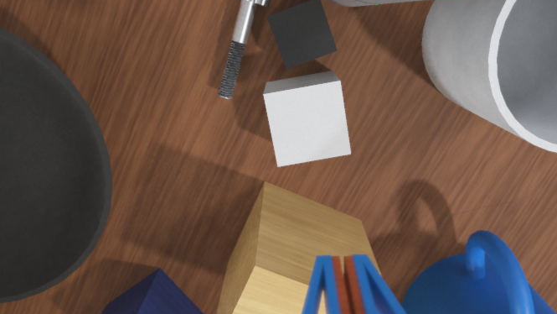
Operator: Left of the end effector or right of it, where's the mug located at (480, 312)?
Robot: Right.
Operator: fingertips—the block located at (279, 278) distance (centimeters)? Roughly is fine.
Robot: 8 cm.
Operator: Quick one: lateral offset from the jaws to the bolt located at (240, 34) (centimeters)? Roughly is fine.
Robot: 3 cm to the left.
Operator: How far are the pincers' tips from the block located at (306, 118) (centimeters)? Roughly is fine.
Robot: 11 cm.
